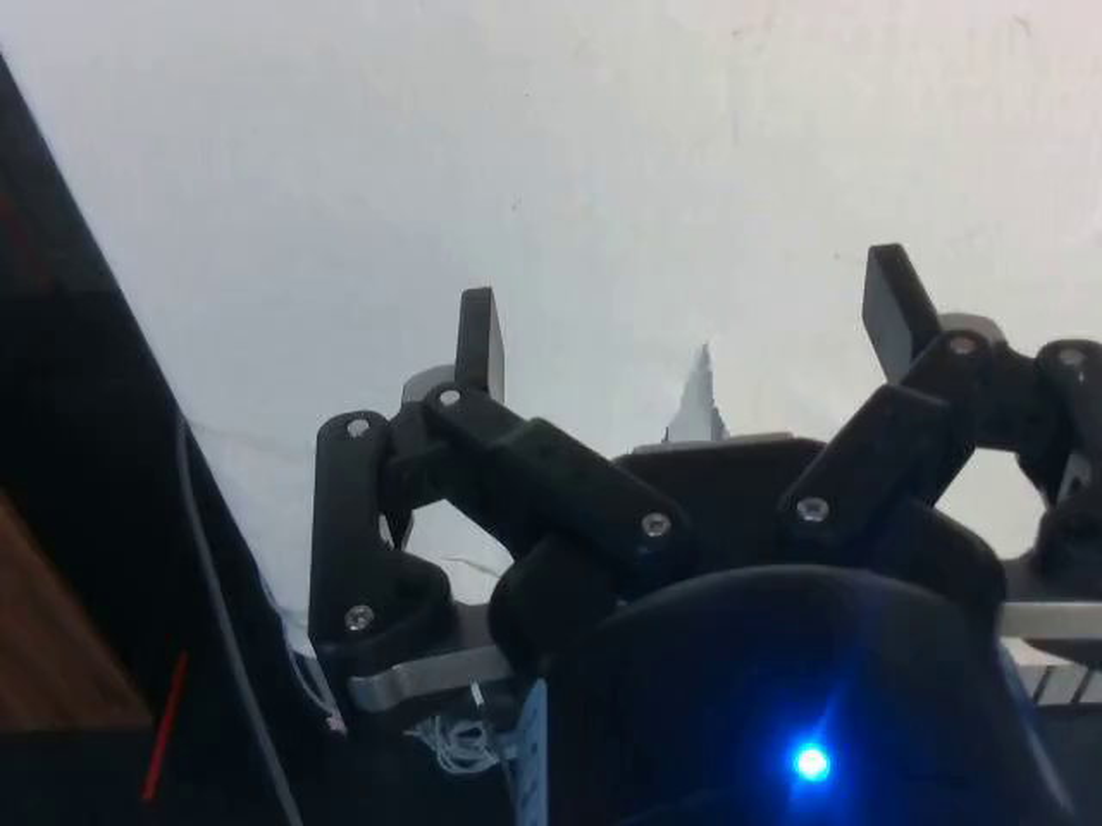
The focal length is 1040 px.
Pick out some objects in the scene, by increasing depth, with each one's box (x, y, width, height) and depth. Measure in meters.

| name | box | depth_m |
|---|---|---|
| brown wooden board | [0, 494, 150, 239] | 1.052 |
| red stick | [141, 650, 47, 152] | 1.116 |

